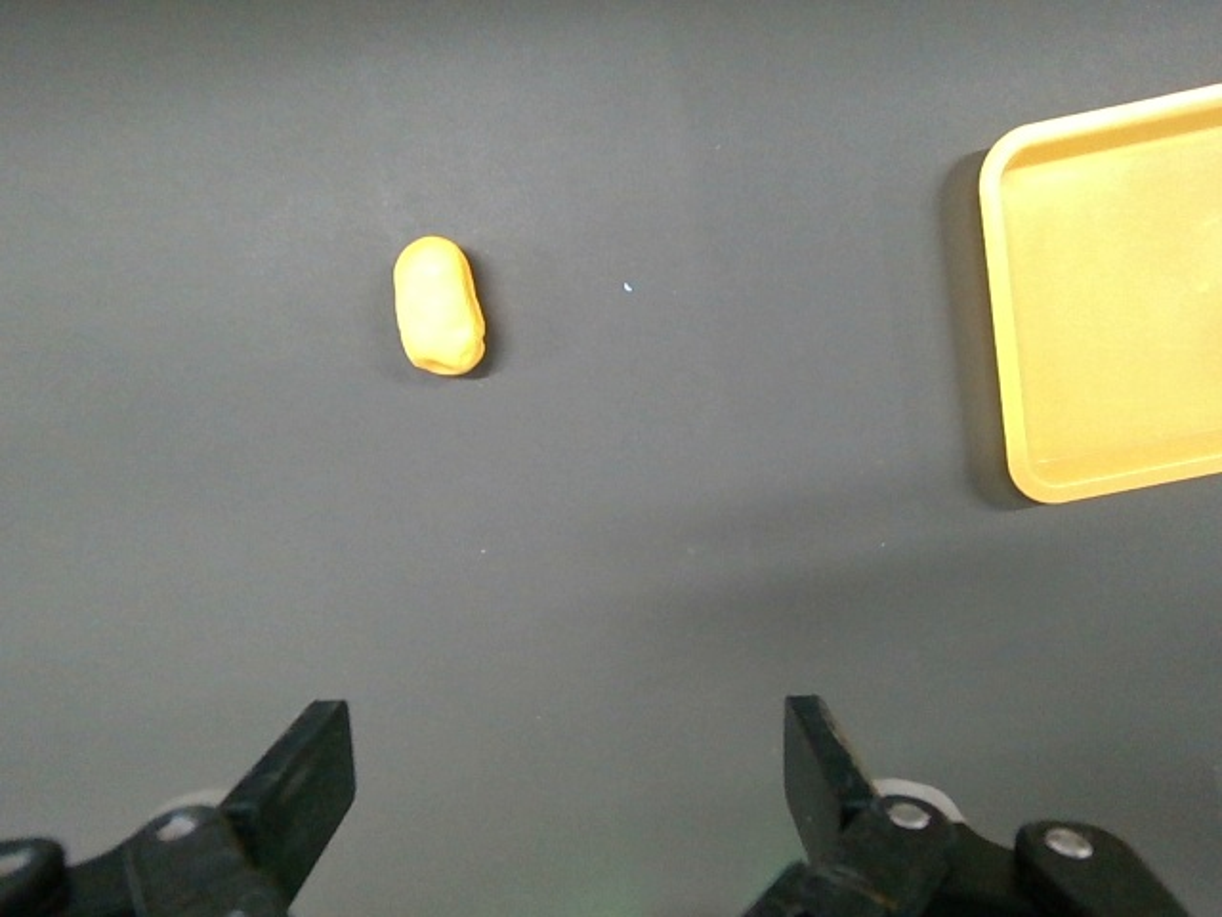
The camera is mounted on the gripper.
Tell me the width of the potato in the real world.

5.7 cm

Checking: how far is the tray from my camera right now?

54.0 cm

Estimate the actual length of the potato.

9.1 cm

